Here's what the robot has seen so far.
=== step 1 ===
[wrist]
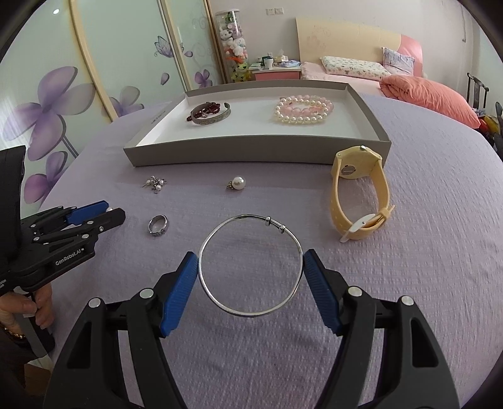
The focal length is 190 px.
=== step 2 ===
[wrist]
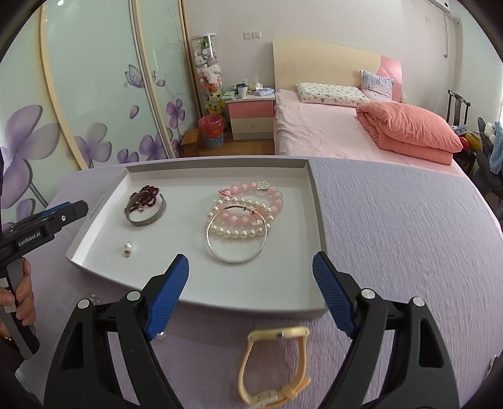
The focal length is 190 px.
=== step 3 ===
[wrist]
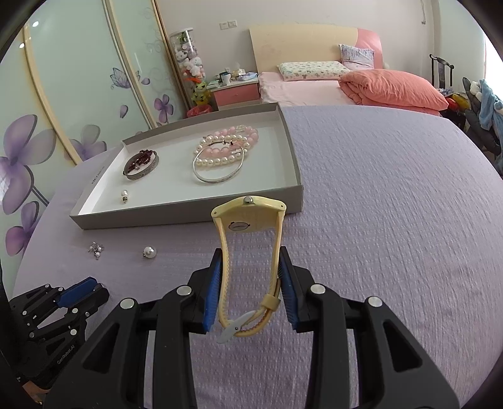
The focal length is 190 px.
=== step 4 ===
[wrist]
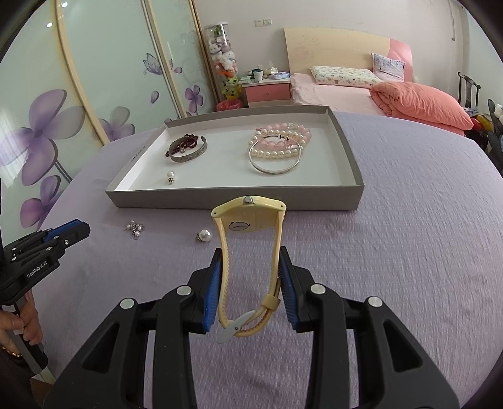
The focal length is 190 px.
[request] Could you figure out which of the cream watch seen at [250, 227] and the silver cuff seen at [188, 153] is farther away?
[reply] The silver cuff.
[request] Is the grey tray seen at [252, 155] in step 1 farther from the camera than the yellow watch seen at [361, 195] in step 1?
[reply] Yes.
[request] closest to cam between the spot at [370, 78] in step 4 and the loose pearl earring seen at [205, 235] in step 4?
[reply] The loose pearl earring seen at [205, 235] in step 4.
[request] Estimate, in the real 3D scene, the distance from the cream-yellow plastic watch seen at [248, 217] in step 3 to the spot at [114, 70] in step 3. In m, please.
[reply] 1.498 m.
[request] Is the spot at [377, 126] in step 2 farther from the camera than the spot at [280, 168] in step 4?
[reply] Yes.
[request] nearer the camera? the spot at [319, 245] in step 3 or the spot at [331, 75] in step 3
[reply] The spot at [319, 245] in step 3.
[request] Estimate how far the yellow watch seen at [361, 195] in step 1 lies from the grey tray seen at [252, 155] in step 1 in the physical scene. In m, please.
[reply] 0.115 m.
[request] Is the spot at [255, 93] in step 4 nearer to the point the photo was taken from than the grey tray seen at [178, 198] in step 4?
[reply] No.
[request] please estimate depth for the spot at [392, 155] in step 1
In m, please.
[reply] 0.184 m.
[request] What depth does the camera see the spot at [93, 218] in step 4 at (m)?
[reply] 0.246 m.
